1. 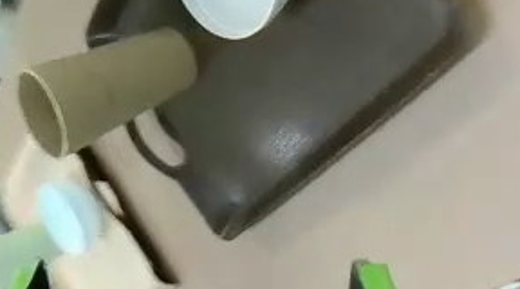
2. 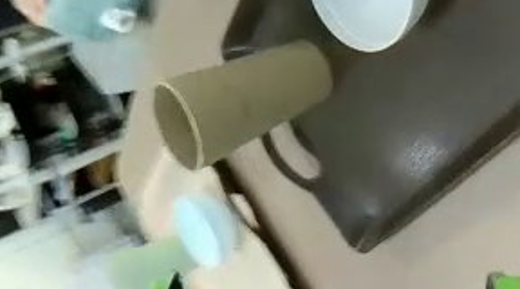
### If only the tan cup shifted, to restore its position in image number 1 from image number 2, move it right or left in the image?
left

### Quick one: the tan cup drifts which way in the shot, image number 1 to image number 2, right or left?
right

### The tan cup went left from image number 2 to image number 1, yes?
yes

